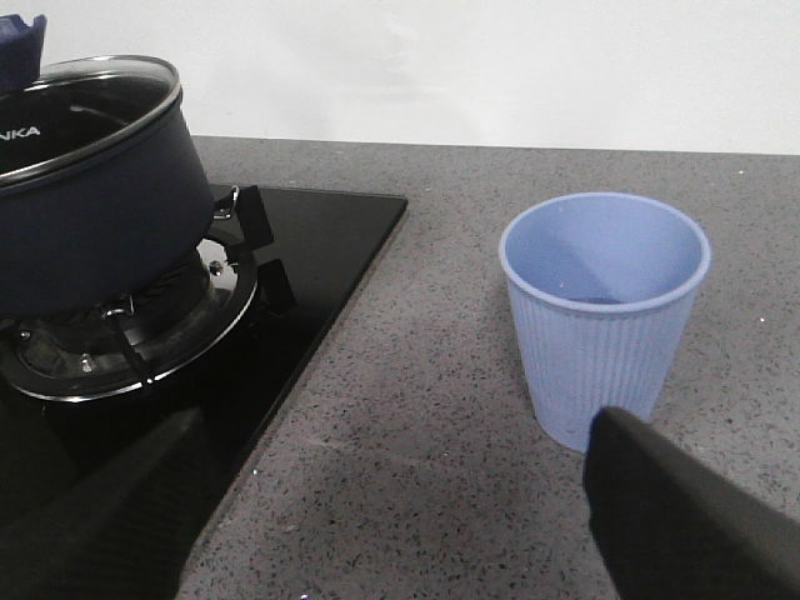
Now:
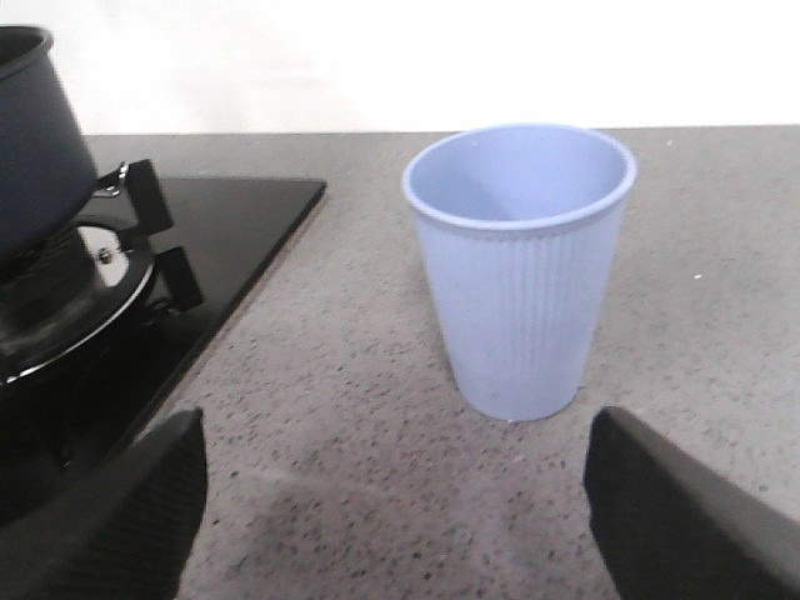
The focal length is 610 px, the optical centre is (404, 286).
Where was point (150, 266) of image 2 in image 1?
[256, 281]
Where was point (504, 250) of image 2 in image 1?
[592, 326]
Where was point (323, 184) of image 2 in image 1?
[404, 201]
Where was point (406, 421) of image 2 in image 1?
[489, 445]
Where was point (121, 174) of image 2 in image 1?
[233, 199]
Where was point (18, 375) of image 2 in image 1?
[154, 378]
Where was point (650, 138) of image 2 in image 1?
[723, 165]
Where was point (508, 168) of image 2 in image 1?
[591, 230]
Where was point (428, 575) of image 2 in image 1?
[510, 586]
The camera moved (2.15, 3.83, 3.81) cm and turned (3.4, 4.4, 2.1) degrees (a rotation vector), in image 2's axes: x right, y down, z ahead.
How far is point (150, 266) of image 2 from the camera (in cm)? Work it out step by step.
Match in image 1: (256, 281)
Lens distortion: small
Corrected for the turn = (256, 281) rotated by (-3.4, -4.4, -2.1) degrees = (206, 324)
Shift in y = 324 - 266 = 58 px
Pixels from centre = 324 - 286 = 38 px
Depth = (focal length * move down - pixels from centre * move ahead) / shift = (610 * 3.83 - 38 * 3.81) / 58 = (2336.3 - 144.78) / 58 = 2191.52 / 58 = 37.8 cm
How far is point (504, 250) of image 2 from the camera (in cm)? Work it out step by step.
Match in image 1: (592, 326)
Lens distortion: small
Corrected for the turn = (592, 326) rotated by (-3.4, -4.4, -2.1) degrees = (545, 355)
Shift in y = 355 - 250 = 105 px
Pixels from centre = 355 - 286 = 69 px
Depth = (focal length * move down - pixels from centre * move ahead) / shift = (610 * 3.83 - 69 * 3.81) / 105 = (2336.3 - 262.89) / 105 = 2073.41 / 105 = 19.7 cm
